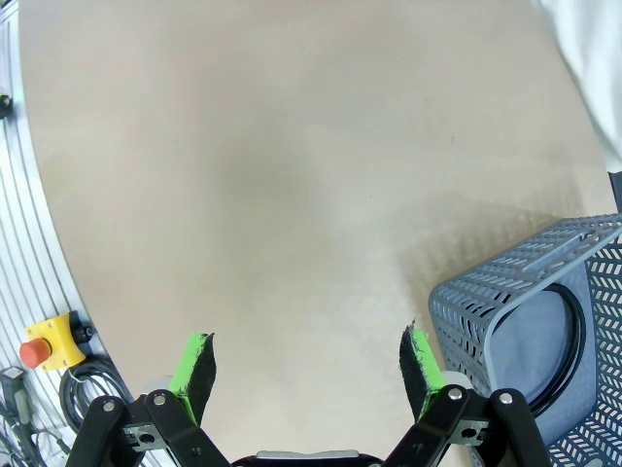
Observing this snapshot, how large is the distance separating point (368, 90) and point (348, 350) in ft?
0.78

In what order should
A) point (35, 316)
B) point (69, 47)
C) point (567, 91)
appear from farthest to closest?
point (35, 316) → point (567, 91) → point (69, 47)

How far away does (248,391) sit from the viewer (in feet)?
1.01

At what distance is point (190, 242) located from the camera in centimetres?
29.9

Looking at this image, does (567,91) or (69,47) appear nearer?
(69,47)

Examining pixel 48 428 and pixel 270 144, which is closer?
pixel 270 144

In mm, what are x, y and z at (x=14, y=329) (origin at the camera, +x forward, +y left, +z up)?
(434, 511, -153)

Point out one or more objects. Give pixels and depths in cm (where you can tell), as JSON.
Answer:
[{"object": "dark cord", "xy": [581, 336]}, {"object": "red button", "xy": [46, 345], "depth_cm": 37.4}]

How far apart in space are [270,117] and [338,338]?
20.6 centimetres

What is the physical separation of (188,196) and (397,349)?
0.778 feet

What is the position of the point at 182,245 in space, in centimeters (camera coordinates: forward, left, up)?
(29.8, 11.5, -0.5)

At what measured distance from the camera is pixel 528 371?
317 millimetres

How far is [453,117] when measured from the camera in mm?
303

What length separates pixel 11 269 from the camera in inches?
16.91

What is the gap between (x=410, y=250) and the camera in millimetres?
308

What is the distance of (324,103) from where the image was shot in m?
0.30

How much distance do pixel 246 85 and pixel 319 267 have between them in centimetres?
17.6

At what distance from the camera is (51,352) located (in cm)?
38.2
